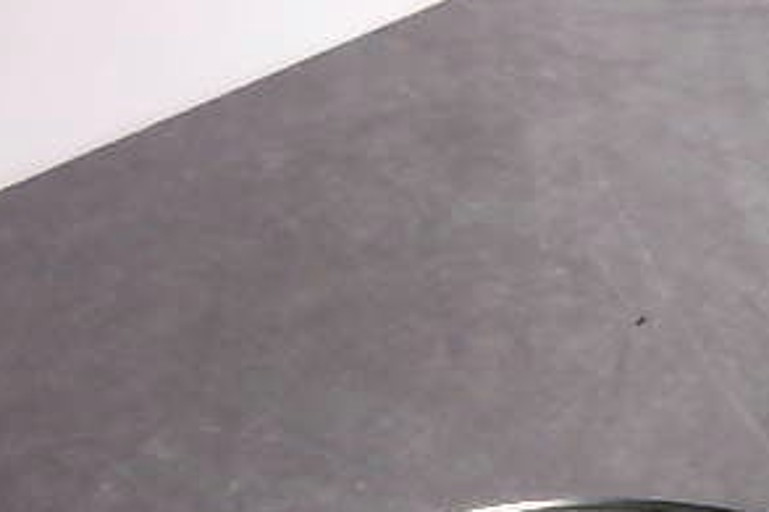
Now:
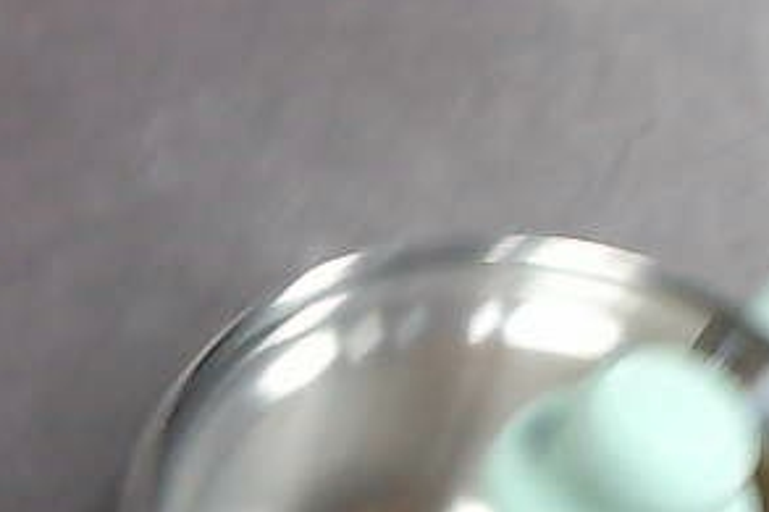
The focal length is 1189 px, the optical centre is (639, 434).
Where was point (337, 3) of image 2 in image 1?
[284, 299]
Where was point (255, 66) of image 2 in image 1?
[207, 391]
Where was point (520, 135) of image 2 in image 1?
[506, 371]
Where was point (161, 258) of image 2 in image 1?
out of view
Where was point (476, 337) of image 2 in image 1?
out of view
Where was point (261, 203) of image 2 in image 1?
out of view
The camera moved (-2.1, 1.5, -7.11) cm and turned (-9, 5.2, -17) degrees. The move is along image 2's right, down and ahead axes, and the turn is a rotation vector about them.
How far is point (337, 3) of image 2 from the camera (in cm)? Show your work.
In image 1: (284, 299)
Lens distortion: small
With the camera's turn undone = (284, 299) rotated by (9, -5.2, 17) degrees = (236, -23)
Parallax in x = 236 - 337 = -101 px
Pixels from centre = 236 - 639 = -403 px
Depth = (focal length * move right - pixels from centre * move ahead) / parallax = (1189 * (-2.1) - (-403) * (-7.11)) / (-101) = (-2496.9 - 2865.33) / (-101) = -5362.23 / (-101) = 53.1 cm
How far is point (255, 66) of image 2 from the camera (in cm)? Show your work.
In image 1: (207, 391)
Lens distortion: small
With the camera's turn undone = (207, 391) rotated by (9, -5.2, 17) degrees = (131, 48)
Parallax in x = 131 - 255 = -124 px
Pixels from centre = 131 - 639 = -508 px
Depth = (focal length * move right - pixels from centre * move ahead) / parallax = (1189 * (-2.1) - (-508) * (-7.11)) / (-124) = (-2496.9 - 3611.88) / (-124) = -6108.78 / (-124) = 49.3 cm
